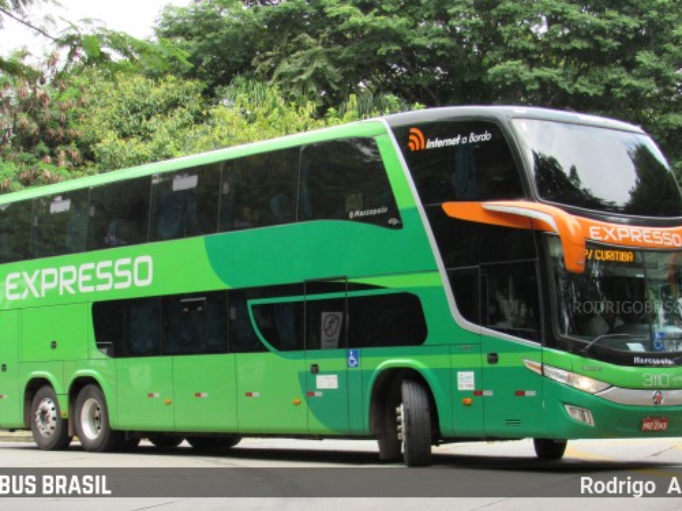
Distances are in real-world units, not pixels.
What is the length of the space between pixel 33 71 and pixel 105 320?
11.0m

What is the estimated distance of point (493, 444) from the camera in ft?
66.8

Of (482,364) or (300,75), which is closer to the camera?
(482,364)

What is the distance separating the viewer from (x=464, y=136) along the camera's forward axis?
14195 millimetres

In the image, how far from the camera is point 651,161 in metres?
14.7

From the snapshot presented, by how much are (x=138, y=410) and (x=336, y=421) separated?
4427mm

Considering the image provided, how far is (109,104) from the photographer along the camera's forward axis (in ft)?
114

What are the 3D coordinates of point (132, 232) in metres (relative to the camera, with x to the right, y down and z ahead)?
(-3.32, -0.37, 18.66)

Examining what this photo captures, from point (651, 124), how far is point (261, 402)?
16611 mm

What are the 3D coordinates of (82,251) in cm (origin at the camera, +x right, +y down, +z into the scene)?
(-431, -7, 1945)

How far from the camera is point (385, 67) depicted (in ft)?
110

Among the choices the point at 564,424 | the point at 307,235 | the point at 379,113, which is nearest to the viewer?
the point at 564,424

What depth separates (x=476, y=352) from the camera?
1394cm

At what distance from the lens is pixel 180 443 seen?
22531mm

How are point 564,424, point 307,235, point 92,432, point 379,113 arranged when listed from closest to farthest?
point 564,424, point 307,235, point 92,432, point 379,113

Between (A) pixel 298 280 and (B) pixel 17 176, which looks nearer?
(A) pixel 298 280

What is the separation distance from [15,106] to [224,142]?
9.46 meters

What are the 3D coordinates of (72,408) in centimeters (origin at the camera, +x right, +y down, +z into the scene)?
(-458, 261, 1995)

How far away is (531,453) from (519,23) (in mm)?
15562

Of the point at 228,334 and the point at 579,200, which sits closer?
the point at 579,200

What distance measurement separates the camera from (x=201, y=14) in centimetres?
3547

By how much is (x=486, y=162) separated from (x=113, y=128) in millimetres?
22410

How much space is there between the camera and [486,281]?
1387cm
